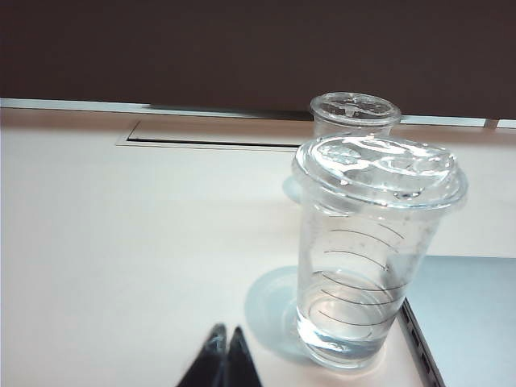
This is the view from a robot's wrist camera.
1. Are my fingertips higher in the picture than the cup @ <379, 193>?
No.
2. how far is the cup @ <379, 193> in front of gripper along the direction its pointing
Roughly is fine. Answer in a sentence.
For the fingertips to be even with the cup @ <379, 193>, the arm must advance 93 millimeters.
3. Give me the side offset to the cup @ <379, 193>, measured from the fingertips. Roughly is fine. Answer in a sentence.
Seen from the wrist camera, the cup @ <379, 193> is offset from the fingertips by 64 millimeters to the right.
